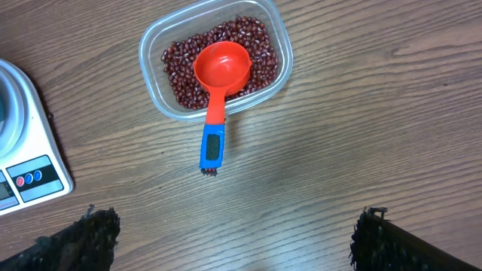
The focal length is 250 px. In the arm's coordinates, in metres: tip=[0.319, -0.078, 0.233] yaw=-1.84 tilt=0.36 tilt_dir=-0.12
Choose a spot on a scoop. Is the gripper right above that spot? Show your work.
Scoop: at (223, 63)
Spot straight below the gripper: (249, 147)
Error right in the picture ≈ -0.031 m
Error up in the picture ≈ 0.106 m
Picture right, in the arm's axes = (cos(yaw), sin(yaw)) = (cos(-1.84), sin(-1.84)) = (-0.266, -0.964)
Picture up, in the arm's axes = (-sin(yaw), cos(yaw)) = (0.964, -0.266)
Move = error right * picture right + error up * picture up = -0.031 * (-0.266, -0.964) + 0.106 * (0.964, -0.266) = (0.110, 0.002) m
Goal = tip + move = (0.319, -0.078) + (0.110, 0.002) = (0.429, -0.076) m
Distance to move = sqrt(0.110^2 + 0.002^2) = 0.110 m
Lined up (within 0.02 m)? 0.110 >= 0.02, so no
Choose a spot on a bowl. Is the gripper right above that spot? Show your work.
Bowl: at (196, 18)
Spot straight below the gripper: (249, 147)
Error right in the picture ≈ -0.058 m
Error up in the picture ≈ 0.149 m
Picture right, in the arm's axes = (cos(yaw), sin(yaw)) = (cos(-1.84), sin(-1.84)) = (-0.266, -0.964)
Picture up, in the arm's axes = (-sin(yaw), cos(yaw)) = (0.964, -0.266)
Move = error right * picture right + error up * picture up = -0.058 * (-0.266, -0.964) + 0.149 * (0.964, -0.266) = (0.159, 0.016) m
Goal = tip + move = (0.319, -0.078) + (0.159, 0.016) = (0.478, -0.062) m
Distance to move = sqrt(0.159^2 + 0.016^2) = 0.160 m
Lined up (within 0.02 m)? 0.160 >= 0.02, so no
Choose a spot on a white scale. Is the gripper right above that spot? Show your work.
White scale: at (35, 181)
Spot straight below the gripper: (249, 147)
Error right in the picture ≈ -0.302 m
Error up in the picture ≈ -0.050 m
Picture right, in the arm's axes = (cos(yaw), sin(yaw)) = (cos(-1.84), sin(-1.84)) = (-0.266, -0.964)
Picture up, in the arm's axes = (-sin(yaw), cos(yaw)) = (0.964, -0.266)
Move = error right * picture right + error up * picture up = -0.302 * (-0.266, -0.964) + (-0.050) * (0.964, -0.266) = (0.032, 0.304) m
Goal = tip + move = (0.319, -0.078) + (0.032, 0.304) = (0.351, 0.226) m
Distance to move = sqrt(0.032^2 + 0.304^2) = 0.306 m
Lined up (within 0.02 m)? 0.306 >= 0.02, so no
